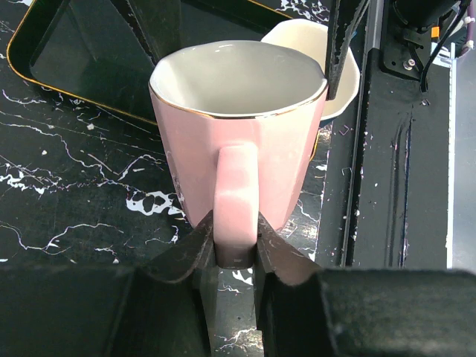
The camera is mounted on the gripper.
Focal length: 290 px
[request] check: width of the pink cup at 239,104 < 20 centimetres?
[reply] Yep
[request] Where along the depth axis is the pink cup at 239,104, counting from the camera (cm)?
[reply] 17
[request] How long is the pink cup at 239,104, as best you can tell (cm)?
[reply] 11
